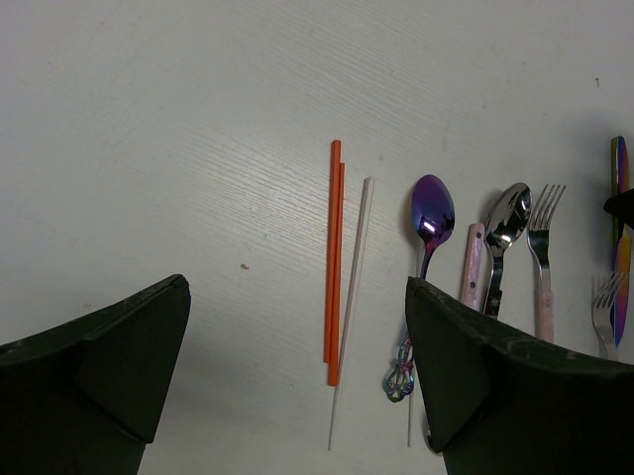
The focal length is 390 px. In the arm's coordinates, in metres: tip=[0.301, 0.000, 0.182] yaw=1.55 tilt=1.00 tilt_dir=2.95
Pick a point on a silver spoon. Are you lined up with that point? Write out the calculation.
Silver spoon: at (507, 220)
Going straight down, the gripper lands at: (251, 281)
Error right in the picture ~ 0.222 m
Error up in the picture ~ 0.055 m
Picture right, in the arm's axes = (cos(yaw), sin(yaw)) = (cos(1.55), sin(1.55)) = (0.021, 1.000)
Picture up, in the arm's axes = (-sin(yaw), cos(yaw)) = (-1.000, 0.021)
Move = error right * picture right + error up * picture up = 0.222 * (0.021, 1.000) + 0.055 * (-1.000, 0.021) = (-0.050, 0.223) m
Goal = tip + move = (0.301, 0.000) + (-0.050, 0.223) = (0.251, 0.223) m
Distance to move = sqrt((-0.050)**2 + 0.223**2) = 0.229 m
Lined up (within 0.02 m)? 0.229 >= 0.02, so no
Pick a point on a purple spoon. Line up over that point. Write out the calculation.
Purple spoon: at (432, 203)
Going straight down, the gripper lands at: (251, 281)
Error right in the picture ~ 0.151 m
Error up in the picture ~ 0.067 m
Picture right, in the arm's axes = (cos(yaw), sin(yaw)) = (cos(1.55), sin(1.55)) = (0.021, 1.000)
Picture up, in the arm's axes = (-sin(yaw), cos(yaw)) = (-1.000, 0.021)
Move = error right * picture right + error up * picture up = 0.151 * (0.021, 1.000) + 0.067 * (-1.000, 0.021) = (-0.064, 0.152) m
Goal = tip + move = (0.301, 0.000) + (-0.064, 0.152) = (0.237, 0.152) m
Distance to move = sqrt((-0.064)**2 + 0.152**2) = 0.165 m
Lined up to begin with (within 0.02 m)? 0.165 >= 0.02, so no
